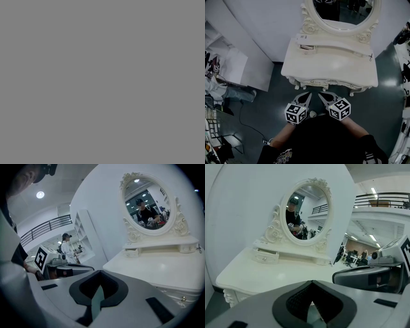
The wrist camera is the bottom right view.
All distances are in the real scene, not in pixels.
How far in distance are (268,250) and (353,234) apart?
18.405 feet

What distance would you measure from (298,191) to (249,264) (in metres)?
0.701

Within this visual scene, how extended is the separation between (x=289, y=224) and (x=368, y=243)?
6.151m

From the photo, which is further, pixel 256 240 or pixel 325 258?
pixel 325 258

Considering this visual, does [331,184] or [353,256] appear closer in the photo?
[331,184]

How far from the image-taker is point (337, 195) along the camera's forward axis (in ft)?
2.258

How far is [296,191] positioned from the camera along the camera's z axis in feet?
1.783

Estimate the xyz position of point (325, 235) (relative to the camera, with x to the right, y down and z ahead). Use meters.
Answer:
(0.202, -0.122, 0.775)

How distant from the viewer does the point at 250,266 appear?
1.094 ft

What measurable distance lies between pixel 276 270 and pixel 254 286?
182 millimetres

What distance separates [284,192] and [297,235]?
407 mm

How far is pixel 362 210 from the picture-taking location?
2.228 m

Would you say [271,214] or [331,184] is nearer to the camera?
[271,214]

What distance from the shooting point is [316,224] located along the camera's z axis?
728 millimetres

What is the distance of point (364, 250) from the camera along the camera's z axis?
15.183ft

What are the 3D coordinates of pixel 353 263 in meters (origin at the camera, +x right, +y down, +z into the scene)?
(3.371, 1.281, 4.458)

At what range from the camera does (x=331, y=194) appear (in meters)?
0.649

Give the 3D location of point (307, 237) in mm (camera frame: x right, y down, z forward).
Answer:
(-3, -92, 724)

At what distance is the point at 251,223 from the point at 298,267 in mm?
542

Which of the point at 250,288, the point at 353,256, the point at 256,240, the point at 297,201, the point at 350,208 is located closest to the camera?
the point at 250,288

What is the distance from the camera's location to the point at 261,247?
1.438 feet

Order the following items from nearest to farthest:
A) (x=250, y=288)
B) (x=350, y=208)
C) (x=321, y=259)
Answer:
(x=250, y=288) < (x=321, y=259) < (x=350, y=208)

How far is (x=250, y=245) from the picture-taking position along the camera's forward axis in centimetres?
52.1
